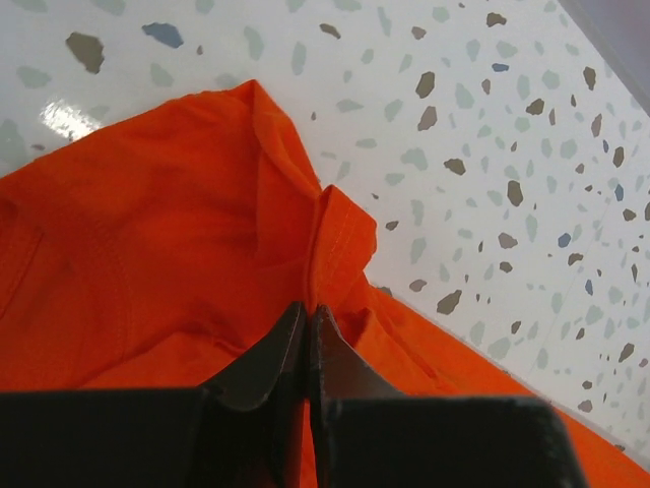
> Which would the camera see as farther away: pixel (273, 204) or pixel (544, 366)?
pixel (544, 366)
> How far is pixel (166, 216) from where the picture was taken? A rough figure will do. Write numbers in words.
twenty-one centimetres
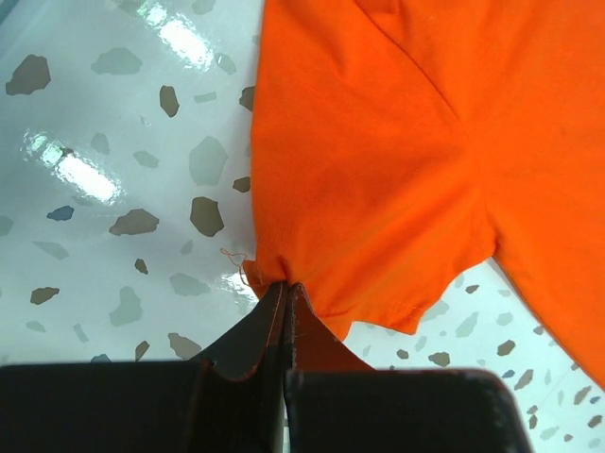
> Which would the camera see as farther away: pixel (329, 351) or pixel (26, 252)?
pixel (26, 252)
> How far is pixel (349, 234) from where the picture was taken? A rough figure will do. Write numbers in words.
twenty centimetres
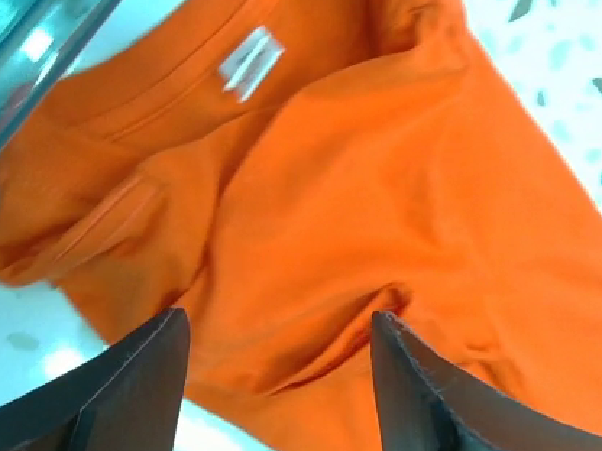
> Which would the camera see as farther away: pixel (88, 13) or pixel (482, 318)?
pixel (482, 318)
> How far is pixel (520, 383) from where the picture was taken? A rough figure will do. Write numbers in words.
thirty-one centimetres
